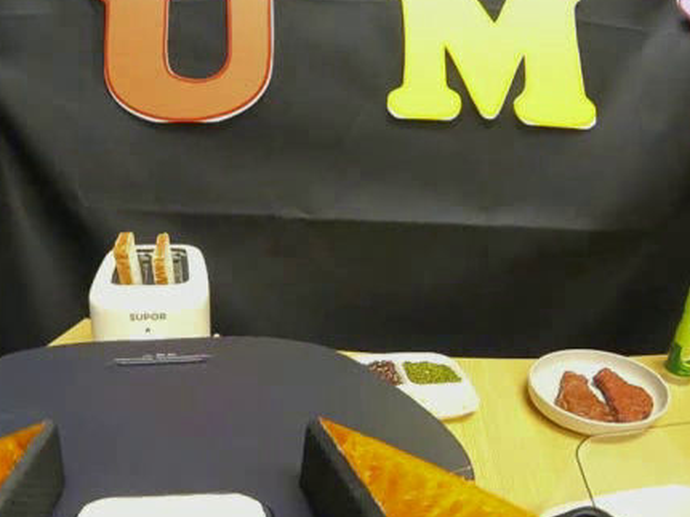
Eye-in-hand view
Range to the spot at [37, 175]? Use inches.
Roughly 27.8 in.

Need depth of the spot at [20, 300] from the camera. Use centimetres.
Looks like 76.8 cm.

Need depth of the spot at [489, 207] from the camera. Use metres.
About 0.754 m.

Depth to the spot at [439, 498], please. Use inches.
I'd say 4.3 in.

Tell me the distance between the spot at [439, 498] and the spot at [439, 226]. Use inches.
Estimated: 26.3 in.

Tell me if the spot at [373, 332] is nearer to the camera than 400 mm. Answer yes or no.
No.

